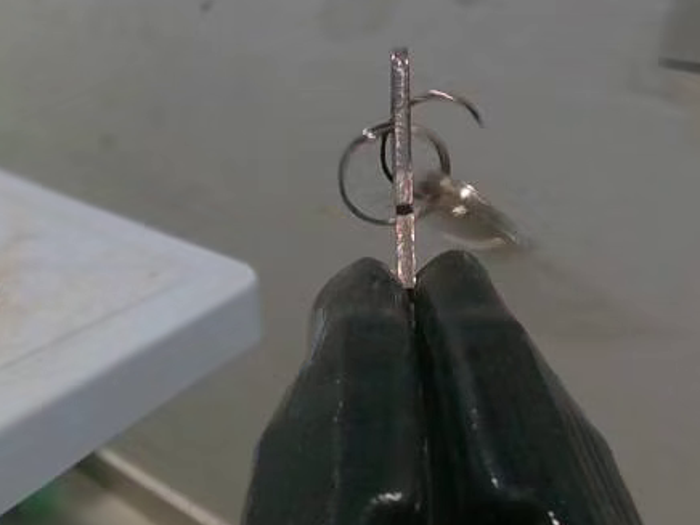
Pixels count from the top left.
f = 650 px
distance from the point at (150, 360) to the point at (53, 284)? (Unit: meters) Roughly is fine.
As the crow flies, the point at (150, 360) to the point at (53, 284) is 0.09 meters.
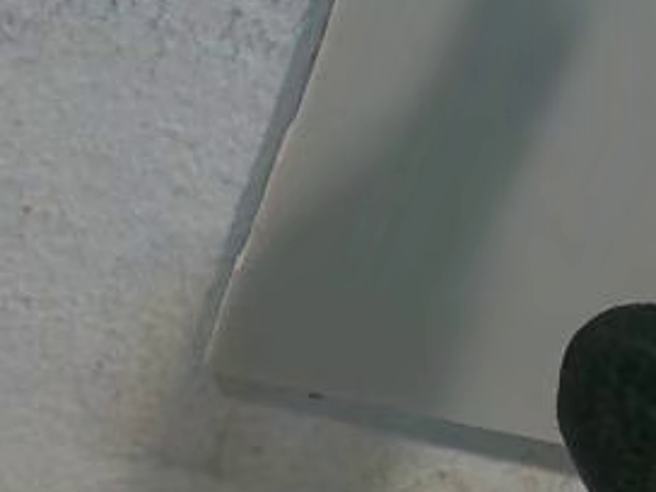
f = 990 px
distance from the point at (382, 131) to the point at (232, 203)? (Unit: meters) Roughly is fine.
As the crow flies, the point at (382, 131) to the point at (232, 203) is 0.03 meters.
